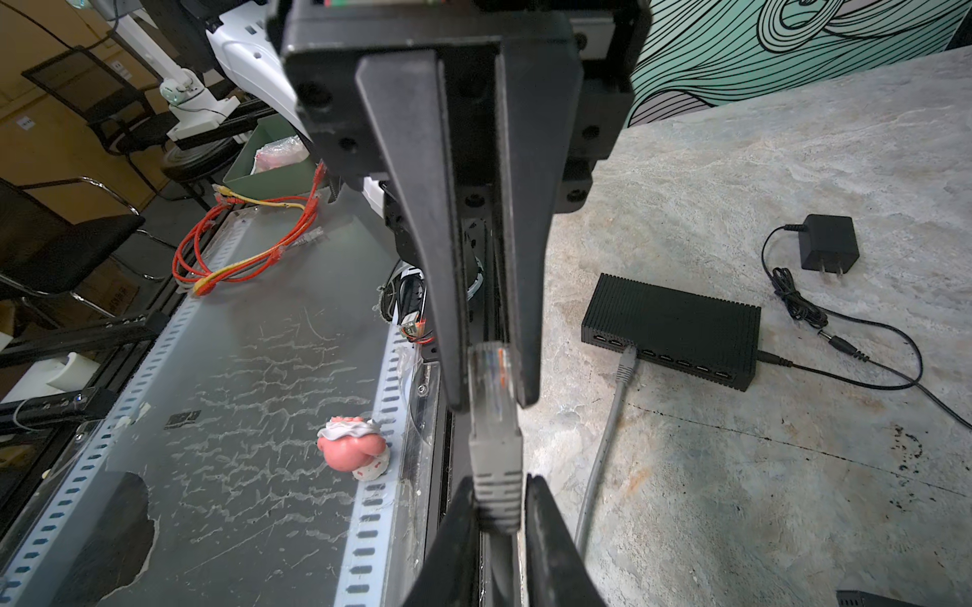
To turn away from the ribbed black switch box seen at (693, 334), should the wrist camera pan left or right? left
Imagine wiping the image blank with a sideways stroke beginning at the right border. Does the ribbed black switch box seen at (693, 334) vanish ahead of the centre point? yes
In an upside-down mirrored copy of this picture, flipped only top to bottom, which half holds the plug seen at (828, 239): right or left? right
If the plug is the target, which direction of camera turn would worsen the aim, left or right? left
